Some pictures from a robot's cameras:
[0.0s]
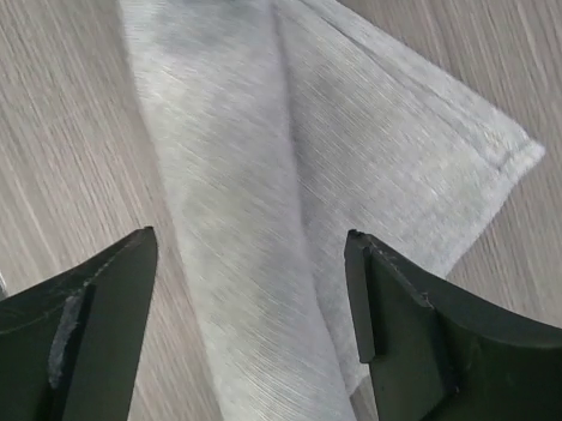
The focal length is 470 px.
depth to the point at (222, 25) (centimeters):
18.2
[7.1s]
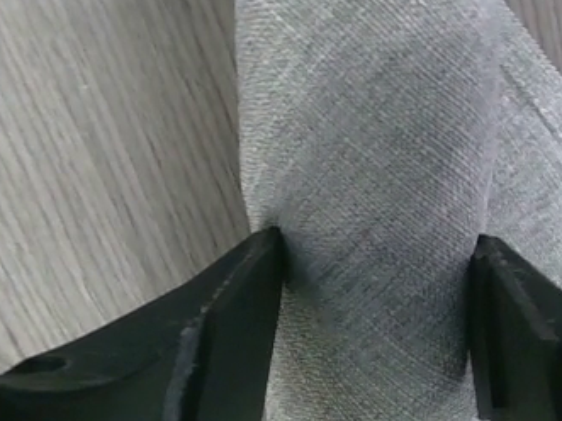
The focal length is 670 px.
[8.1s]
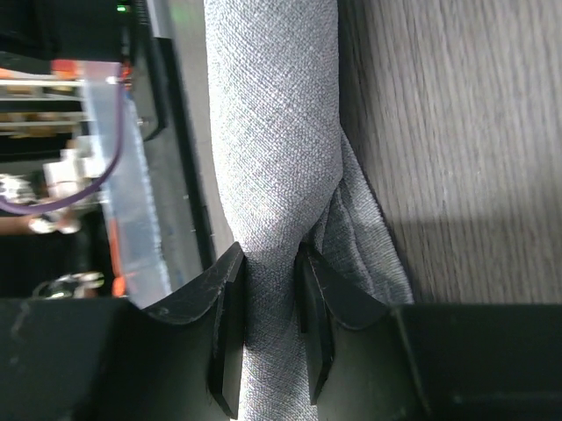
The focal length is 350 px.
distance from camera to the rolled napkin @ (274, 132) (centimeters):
11.5
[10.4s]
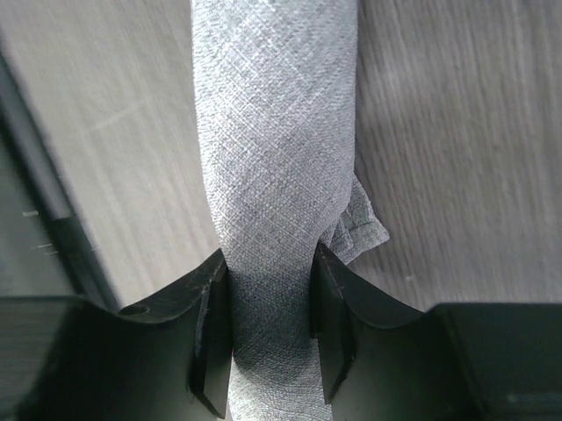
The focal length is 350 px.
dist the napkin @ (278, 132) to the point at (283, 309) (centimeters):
5.7
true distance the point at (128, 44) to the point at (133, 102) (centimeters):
2.5
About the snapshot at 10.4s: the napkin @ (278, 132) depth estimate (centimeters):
9.7
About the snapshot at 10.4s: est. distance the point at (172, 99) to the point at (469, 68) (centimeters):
12.0
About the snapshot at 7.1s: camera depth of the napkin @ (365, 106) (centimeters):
12.0
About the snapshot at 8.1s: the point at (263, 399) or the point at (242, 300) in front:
point at (242, 300)
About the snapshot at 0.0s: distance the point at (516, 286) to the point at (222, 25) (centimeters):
17.3
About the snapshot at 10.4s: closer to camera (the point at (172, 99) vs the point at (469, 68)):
point at (469, 68)
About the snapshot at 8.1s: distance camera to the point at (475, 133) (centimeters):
8.4
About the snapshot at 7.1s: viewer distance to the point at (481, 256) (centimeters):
12.8
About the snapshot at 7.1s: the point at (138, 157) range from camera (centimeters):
14.8
